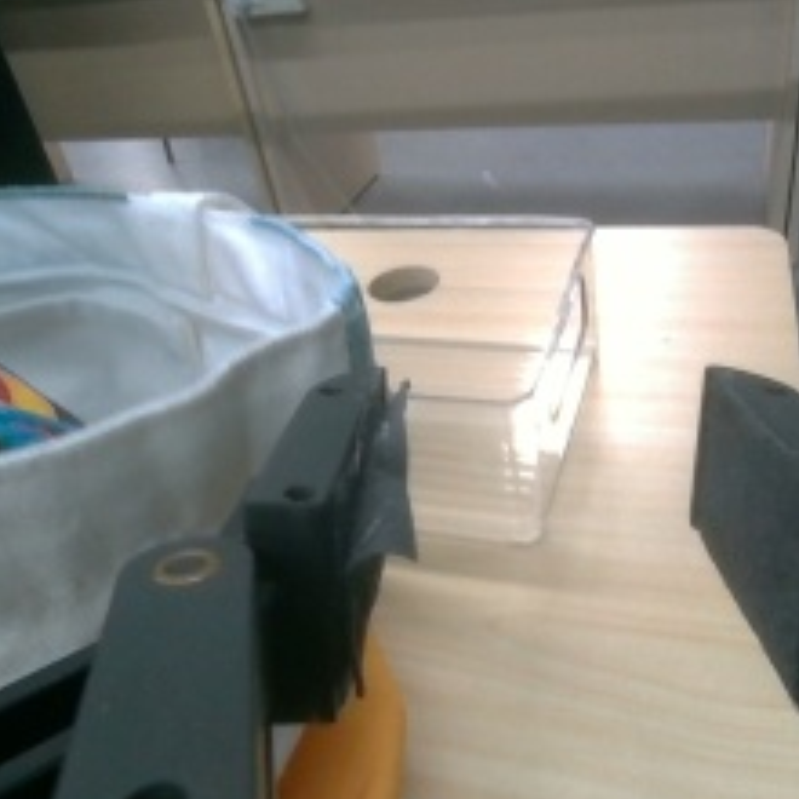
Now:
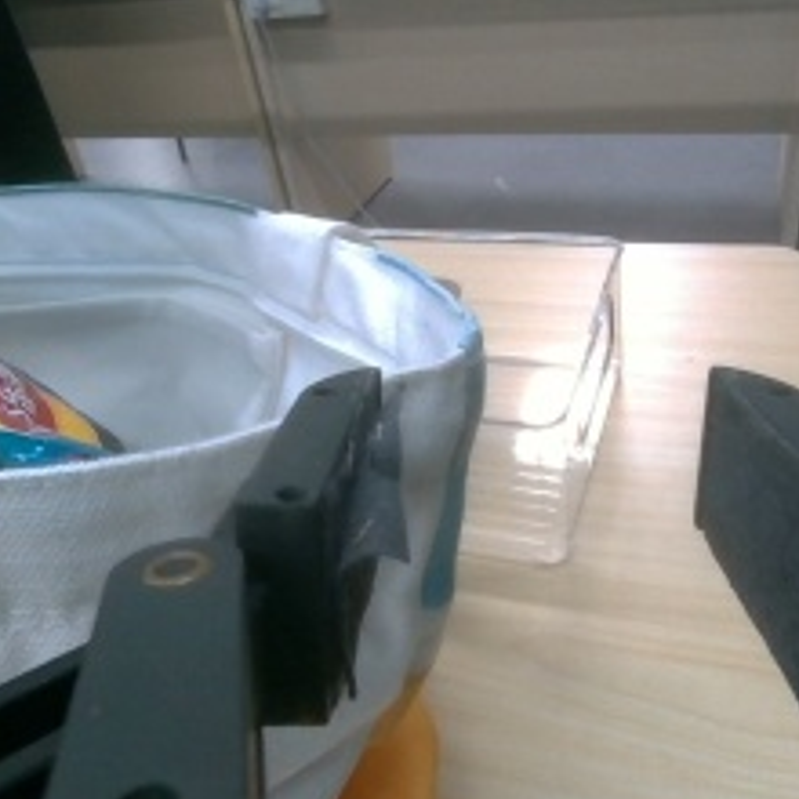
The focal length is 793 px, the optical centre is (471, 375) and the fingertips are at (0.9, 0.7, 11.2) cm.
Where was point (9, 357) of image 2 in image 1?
out of view
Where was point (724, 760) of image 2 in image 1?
[697, 731]
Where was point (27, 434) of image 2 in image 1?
out of view
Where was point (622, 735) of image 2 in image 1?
[596, 709]
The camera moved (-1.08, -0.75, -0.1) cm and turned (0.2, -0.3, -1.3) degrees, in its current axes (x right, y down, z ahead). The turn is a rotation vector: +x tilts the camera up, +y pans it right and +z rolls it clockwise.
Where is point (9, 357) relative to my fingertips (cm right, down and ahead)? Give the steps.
Match in image 1: out of view, so can't triangulate
Estimated depth ≈ 27.9 cm
Right of the camera = (x − centre x) × depth / focal length = (9 − 471) × 27.9 / 793 = -16.3 cm
Down from the camera = (y − centre y) × depth / focal length = (357 − 375) × 27.9 / 793 = -0.6 cm
From the fingertips = (right, down, depth) − fingertips = (-16.3, -0.6, 27.9) − (0.9, 0.7, 11.2) = (-17.2, -1.3, 16.7) cm
Would the fingertips close on that exact spot? no
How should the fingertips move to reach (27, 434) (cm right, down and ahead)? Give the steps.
Match in image 1: out of view, so can't triangulate
Estimated depth ≈ 19.7 cm
Right of the camera = (x − centre x) × depth / focal length = (27 − 471) × 19.7 / 793 = -11.0 cm
Down from the camera = (y − centre y) × depth / focal length = (434 − 375) × 19.7 / 793 = 1.5 cm
From the fingertips = (right, down, depth) − fingertips = (-11.0, 1.5, 19.7) − (0.9, 0.7, 11.2) = (-11.9, 0.8, 8.5) cm
Would the fingertips close on that exact spot? no
